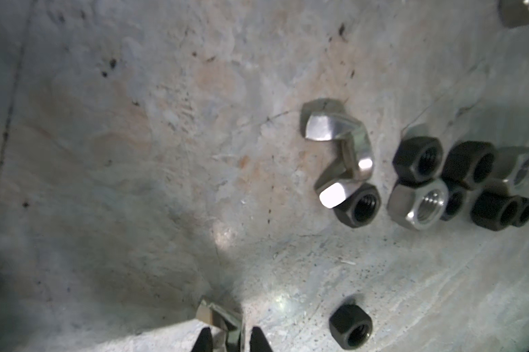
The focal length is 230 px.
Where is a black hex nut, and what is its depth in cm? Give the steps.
Location: (417, 157)
Edges: (397, 150), (438, 168)
Size in the image = √((438 − 397)² + (168 − 150)²) = 45 px
Physical size ≈ 2.1 cm
Depth = focal length × physical size / size in the image = 230 × 2.1 / 45 = 10.7 cm
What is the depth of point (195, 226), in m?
0.091
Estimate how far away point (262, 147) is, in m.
0.088
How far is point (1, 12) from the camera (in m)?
0.056
